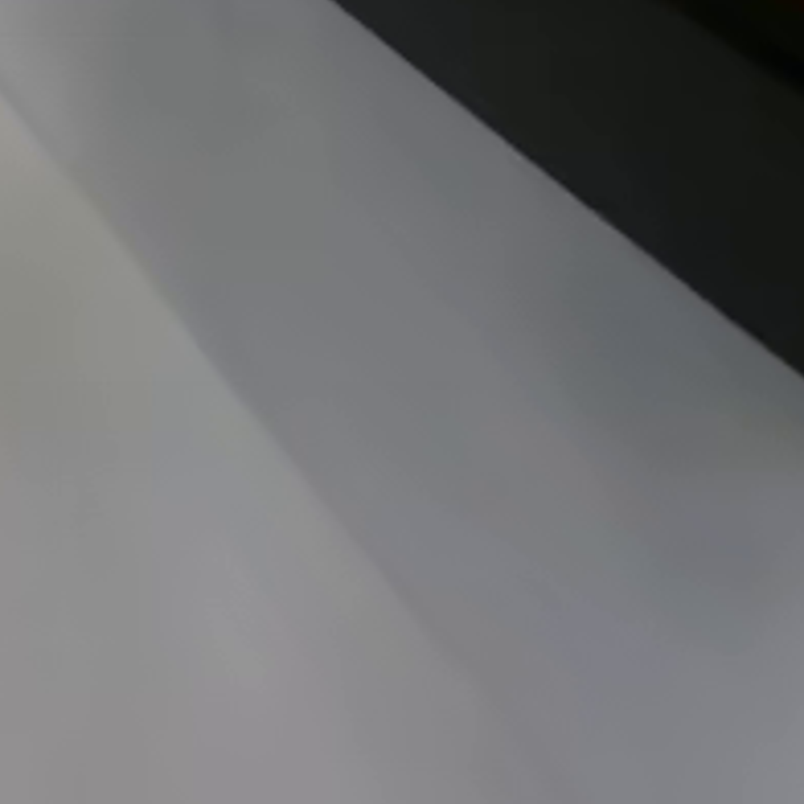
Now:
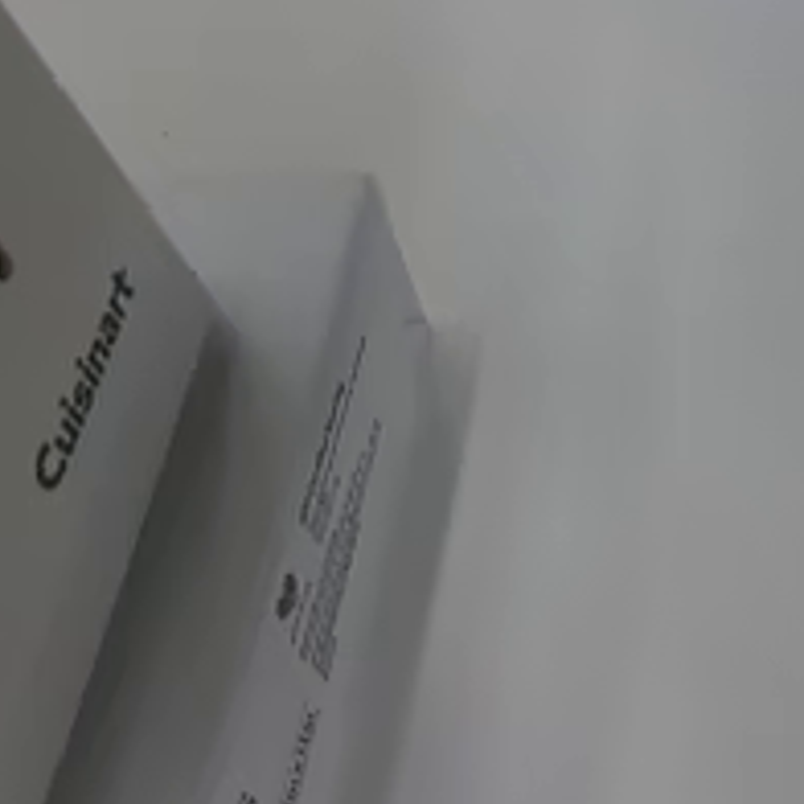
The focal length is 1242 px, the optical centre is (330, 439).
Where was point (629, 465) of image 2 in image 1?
out of view
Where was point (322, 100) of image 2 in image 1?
out of view
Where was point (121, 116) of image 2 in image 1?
out of view
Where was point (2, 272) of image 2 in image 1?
out of view
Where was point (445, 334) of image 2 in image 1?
out of view
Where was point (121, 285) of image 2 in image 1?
out of view
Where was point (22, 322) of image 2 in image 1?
out of view
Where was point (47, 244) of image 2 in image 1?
out of view
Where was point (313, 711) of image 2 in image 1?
out of view
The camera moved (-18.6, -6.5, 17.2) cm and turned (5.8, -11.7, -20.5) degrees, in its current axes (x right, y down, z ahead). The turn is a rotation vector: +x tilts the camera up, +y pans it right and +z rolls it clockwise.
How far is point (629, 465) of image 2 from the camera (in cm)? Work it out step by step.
In image 1: out of view, so can't triangulate
Estimated depth ~ 27.7 cm
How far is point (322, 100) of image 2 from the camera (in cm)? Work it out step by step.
In image 1: out of view, so can't triangulate
Estimated depth ~ 37.2 cm
